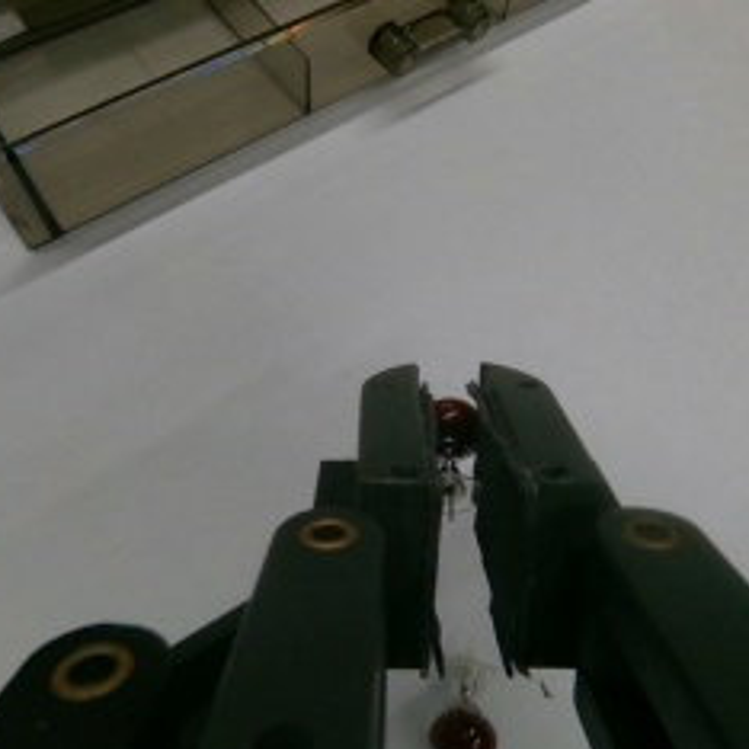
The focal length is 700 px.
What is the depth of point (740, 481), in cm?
15.1
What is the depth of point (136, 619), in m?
0.131
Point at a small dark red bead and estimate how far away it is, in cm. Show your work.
Pixel: (459, 731)
Edge pixels: (430, 736), (494, 736)
Span in pixels = 494 - 430 = 64 px
Actual span ≈ 1.1 cm
Depth = focal length * actual span / span in pixels = 700 * 1.1 / 64 = 12.0 cm
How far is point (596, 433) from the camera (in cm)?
15.4
